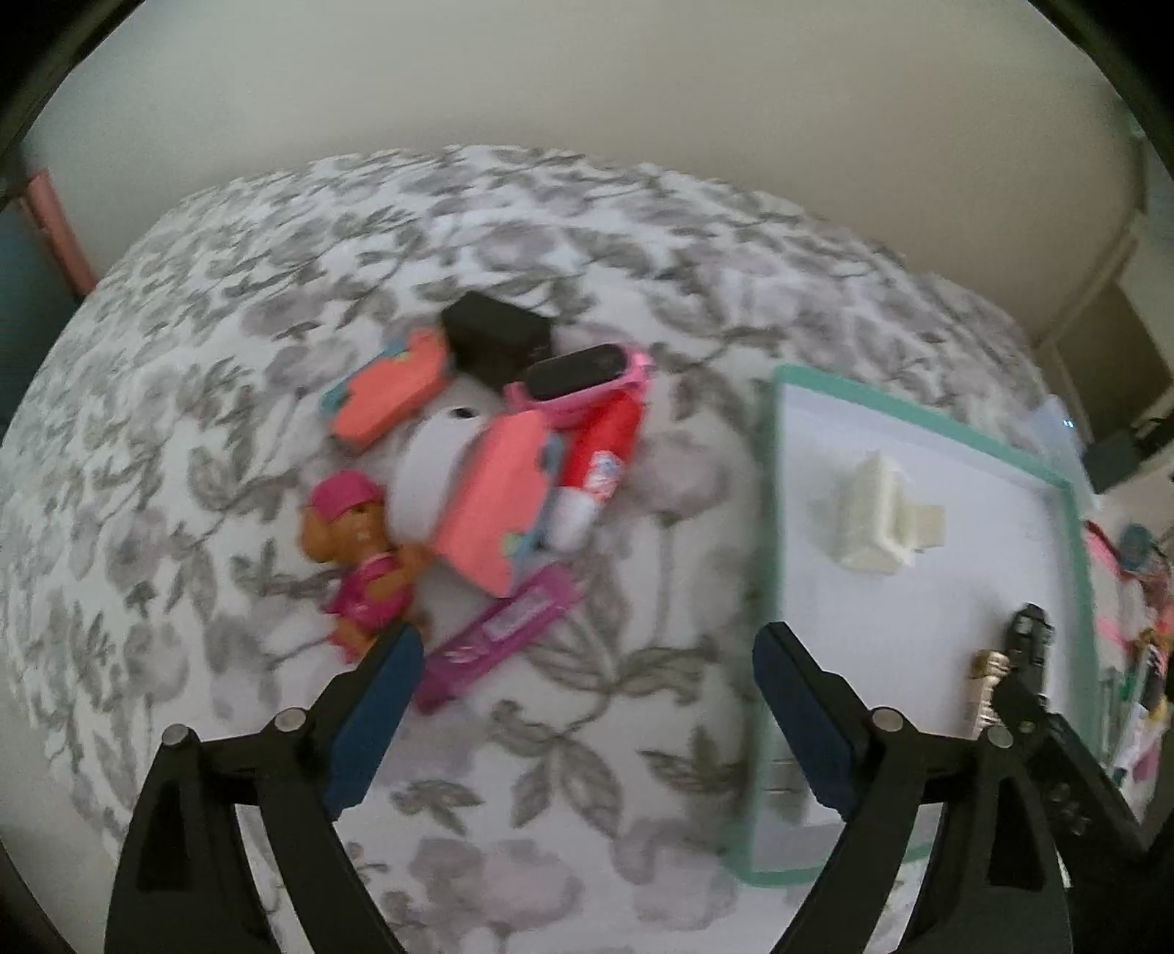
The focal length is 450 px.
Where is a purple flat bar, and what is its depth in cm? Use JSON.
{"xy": [498, 635], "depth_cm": 16.1}
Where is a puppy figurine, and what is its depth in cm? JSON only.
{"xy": [359, 558], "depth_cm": 15.3}
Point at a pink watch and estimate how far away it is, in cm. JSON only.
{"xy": [579, 375], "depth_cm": 17.0}
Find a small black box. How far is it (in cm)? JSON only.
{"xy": [494, 335], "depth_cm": 18.4}
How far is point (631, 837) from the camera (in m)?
0.139
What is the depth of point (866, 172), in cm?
29.6
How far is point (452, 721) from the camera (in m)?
0.155
